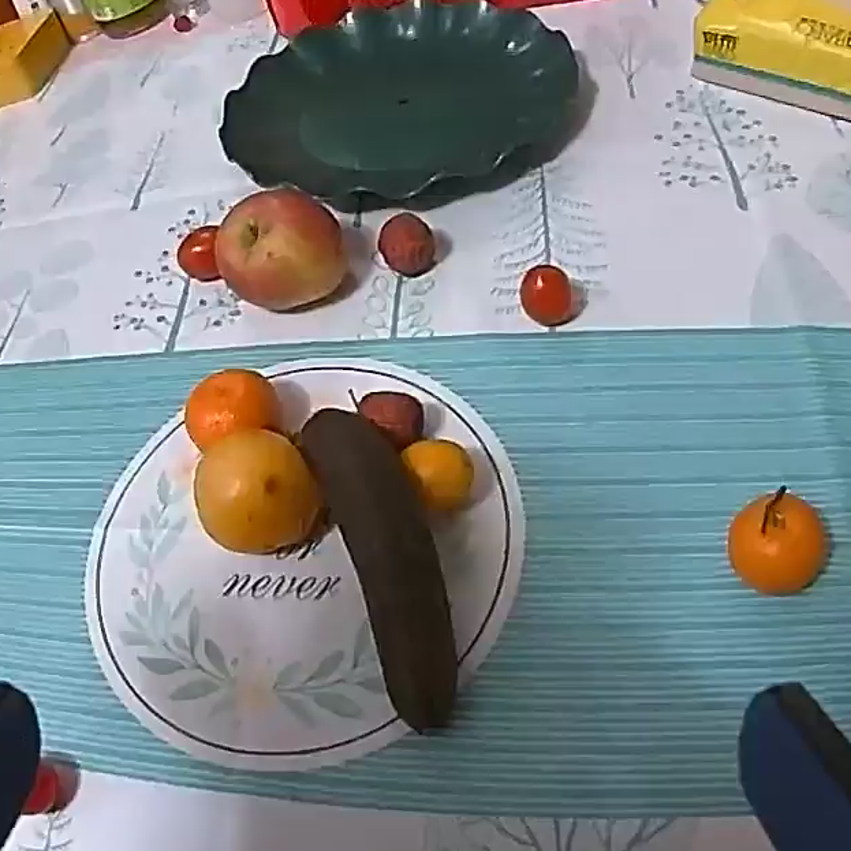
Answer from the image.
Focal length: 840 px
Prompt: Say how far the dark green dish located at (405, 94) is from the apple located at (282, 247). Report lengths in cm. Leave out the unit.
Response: 20.8

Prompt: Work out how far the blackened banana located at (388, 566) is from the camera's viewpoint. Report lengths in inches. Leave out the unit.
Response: 12.2

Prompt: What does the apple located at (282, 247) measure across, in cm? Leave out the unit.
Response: 7.0

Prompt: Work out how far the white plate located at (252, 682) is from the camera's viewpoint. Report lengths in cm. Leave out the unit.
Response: 33.9

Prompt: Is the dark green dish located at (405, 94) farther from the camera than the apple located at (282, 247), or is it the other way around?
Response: dark green dish

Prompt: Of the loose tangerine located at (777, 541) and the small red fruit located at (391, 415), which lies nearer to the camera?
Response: loose tangerine

